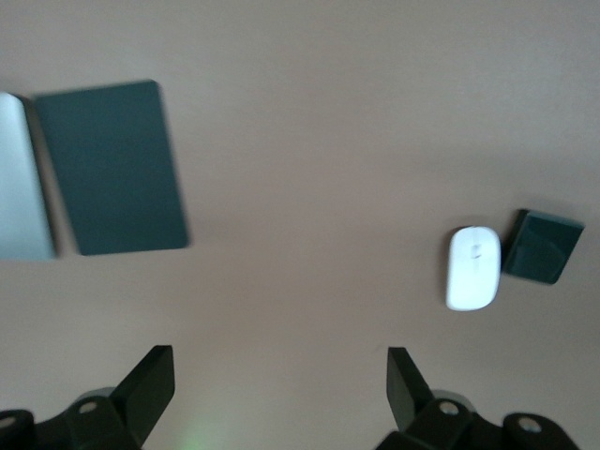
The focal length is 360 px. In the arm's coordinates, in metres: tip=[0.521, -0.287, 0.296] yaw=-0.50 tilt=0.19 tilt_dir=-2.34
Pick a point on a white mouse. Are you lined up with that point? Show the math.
White mouse: at (473, 264)
Spot straight below the gripper: (306, 214)
Offset right in the image ~ 0.203 m
Offset up in the image ~ -0.058 m
Image right, in the arm's axes = (cos(yaw), sin(yaw)) = (cos(-0.50), sin(-0.50)) = (0.878, -0.479)
Image up, in the arm's axes = (-sin(yaw), cos(yaw)) = (0.479, 0.878)
Move = offset right * image right + offset up * image up = 0.203 * (0.878, -0.479) + (-0.058) * (0.479, 0.878) = (0.150, -0.148) m
Goal = tip + move = (0.521, -0.287) + (0.150, -0.148) = (0.671, -0.435) m
Length of the move = sqrt(0.150**2 + (-0.148)**2) = 0.211 m
Lined up (within 0.02 m)? 0.211 >= 0.02, so no
